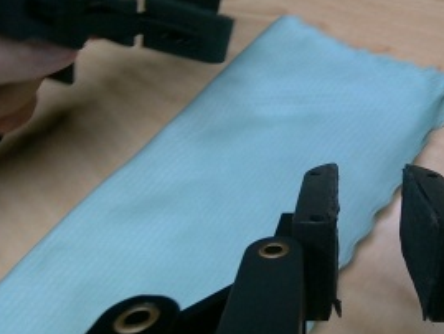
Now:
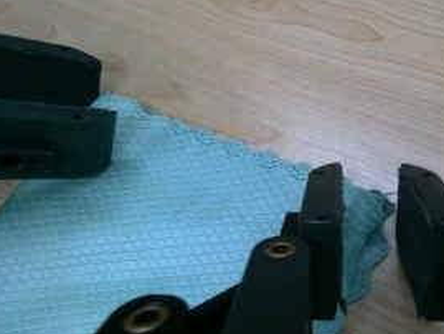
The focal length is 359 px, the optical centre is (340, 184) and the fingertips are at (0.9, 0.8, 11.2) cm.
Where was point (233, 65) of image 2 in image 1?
[360, 13]
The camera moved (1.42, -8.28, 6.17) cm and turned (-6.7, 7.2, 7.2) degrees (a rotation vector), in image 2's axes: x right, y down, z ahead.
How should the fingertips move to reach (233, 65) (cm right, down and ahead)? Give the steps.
Same point in image 1: (360, 13)
Lens distortion: small
Without the rotation = (360, 13) rotated by (6.7, -7.2, -7.2) degrees = (289, -41)
Parallax in y = -41 - 65 = -106 px
Pixels from centre = -41 - 184 = -225 px
Depth = (focal length * move down - pixels from centre * move ahead) / parallax = (359 * (-8.28) - (-225) * 6.17) / (-106) = (-2972.52 - (-1388.25)) / (-106) = -1584.27 / (-106) = 14.9 cm
Right of the camera = (x - centre x) * depth / focal length = (233 - 340) * 14.9 / 359 = -4.4 cm
Down from the camera = (y - centre y) * depth / focal length = (65 - 184) * 14.9 / 359 = -4.9 cm
From the fingertips = (right, down, depth) - fingertips = (-4.4, -4.9, 14.9) - (0.9, 0.8, 11.2) = (-5.3, -5.7, 3.7) cm
Between the fingers? no
